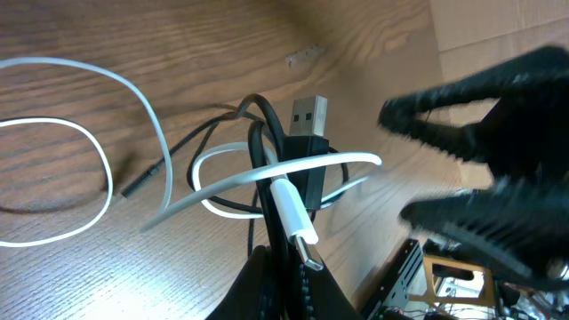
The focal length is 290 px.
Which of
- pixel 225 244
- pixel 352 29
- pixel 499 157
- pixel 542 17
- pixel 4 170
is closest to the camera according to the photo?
pixel 499 157

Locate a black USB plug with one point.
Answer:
[308, 116]

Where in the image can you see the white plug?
(295, 218)

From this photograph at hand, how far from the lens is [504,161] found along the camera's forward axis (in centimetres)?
15.5

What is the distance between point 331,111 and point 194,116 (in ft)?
0.74

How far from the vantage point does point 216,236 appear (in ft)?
1.04

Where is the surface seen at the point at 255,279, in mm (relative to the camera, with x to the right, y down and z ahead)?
(-8, 29, 70)

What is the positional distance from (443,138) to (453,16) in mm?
711

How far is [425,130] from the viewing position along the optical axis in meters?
0.15

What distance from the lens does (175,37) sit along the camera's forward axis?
284 millimetres

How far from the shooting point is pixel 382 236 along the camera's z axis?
55.3 centimetres

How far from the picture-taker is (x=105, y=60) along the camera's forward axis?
9.59 inches

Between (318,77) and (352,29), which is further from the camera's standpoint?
(352,29)

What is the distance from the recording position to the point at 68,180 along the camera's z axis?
0.23m

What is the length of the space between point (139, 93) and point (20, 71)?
80mm

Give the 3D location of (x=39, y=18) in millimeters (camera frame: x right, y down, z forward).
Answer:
(-186, -107, 215)

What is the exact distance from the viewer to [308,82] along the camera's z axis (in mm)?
412

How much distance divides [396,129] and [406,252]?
0.53m
